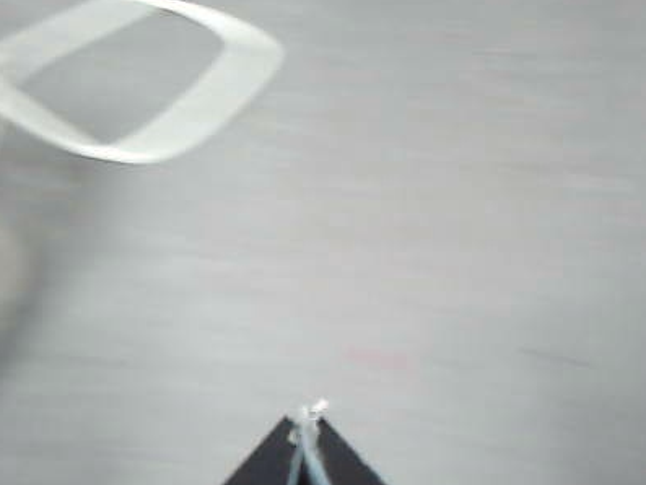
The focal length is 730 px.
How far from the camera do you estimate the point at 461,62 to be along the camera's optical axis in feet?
1.689

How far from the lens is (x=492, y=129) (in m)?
0.468

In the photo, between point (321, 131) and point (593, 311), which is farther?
point (321, 131)

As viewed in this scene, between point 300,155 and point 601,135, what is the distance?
0.607ft

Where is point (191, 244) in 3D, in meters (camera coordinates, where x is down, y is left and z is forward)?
(0.002, 0.081, 0.449)

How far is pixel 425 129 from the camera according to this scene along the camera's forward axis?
479 millimetres

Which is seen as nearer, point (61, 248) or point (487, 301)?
point (487, 301)

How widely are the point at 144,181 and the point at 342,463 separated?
1.353ft

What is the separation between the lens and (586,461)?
1.054 feet

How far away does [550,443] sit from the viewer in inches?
12.97

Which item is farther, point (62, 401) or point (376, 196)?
point (376, 196)

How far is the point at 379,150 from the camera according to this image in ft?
1.554

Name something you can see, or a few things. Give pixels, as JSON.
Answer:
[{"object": "blurred cord", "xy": [108, 72]}]

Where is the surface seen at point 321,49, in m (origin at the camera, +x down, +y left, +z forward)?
(-0.142, 0.001, 0.554)

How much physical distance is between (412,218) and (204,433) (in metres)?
0.171

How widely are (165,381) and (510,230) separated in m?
0.208

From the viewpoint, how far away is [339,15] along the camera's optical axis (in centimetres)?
57.6

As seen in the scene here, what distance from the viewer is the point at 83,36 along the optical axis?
0.621 meters
